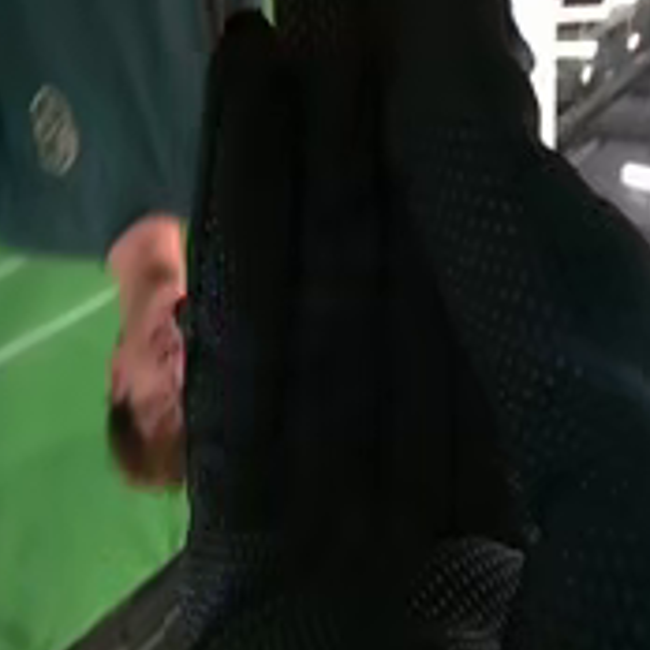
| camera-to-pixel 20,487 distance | 1.19 meters |
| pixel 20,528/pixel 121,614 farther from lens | Pixel 121,614 |
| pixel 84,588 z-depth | 1.33 meters |
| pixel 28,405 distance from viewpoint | 1.17 meters |
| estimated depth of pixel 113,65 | 0.70 meters |
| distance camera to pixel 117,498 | 1.34 meters |
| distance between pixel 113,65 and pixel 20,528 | 0.89 meters |
